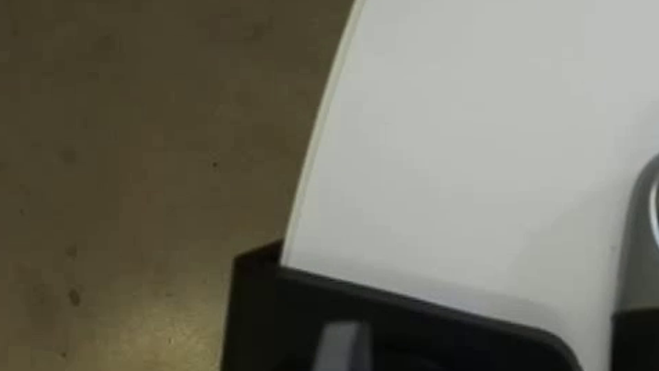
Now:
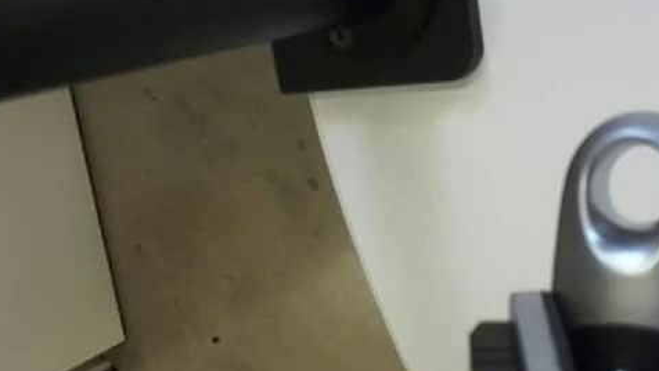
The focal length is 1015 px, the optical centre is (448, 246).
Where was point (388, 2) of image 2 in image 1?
out of view
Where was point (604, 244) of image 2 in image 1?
moved
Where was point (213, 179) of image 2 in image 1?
out of view
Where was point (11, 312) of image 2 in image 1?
out of view
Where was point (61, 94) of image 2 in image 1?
out of view
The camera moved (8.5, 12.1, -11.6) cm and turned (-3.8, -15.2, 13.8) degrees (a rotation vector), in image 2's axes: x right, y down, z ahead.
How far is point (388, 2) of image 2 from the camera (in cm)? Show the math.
Same point in image 1: out of view, so can't triangulate
Depth ≈ 33.4 cm
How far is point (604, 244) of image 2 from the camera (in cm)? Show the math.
Same point in image 1: it moved, so can't triangulate
Depth ≈ 16.1 cm
